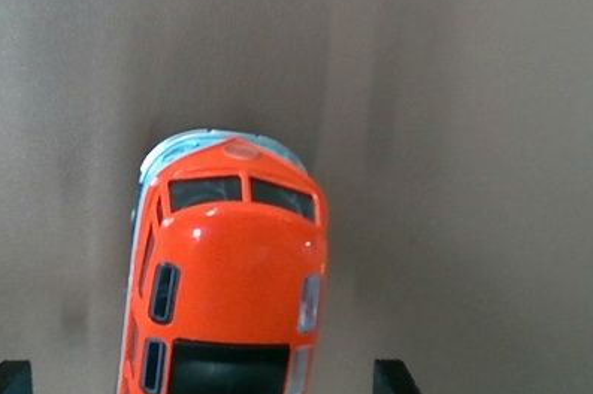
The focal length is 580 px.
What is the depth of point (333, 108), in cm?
18.0
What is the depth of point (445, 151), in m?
0.188
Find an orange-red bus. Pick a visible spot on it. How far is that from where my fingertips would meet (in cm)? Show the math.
Where the fingertips would meet: pixel (204, 371), depth ≈ 16.4 cm
Orange-red bus: pixel (227, 264), depth ≈ 12.9 cm
Ahead = object depth - fingertip depth = 12.9 - 16.4 = -3.5 cm
Right of the fingertips ≈ 0.7 cm
Down from the fingertips ≈ -3.7 cm
Straight-line distance = √(ahead² + right² + down²) = √((-3.5)² + 0.7² + (-3.7)²) = 5.1 cm
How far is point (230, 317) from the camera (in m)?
0.130
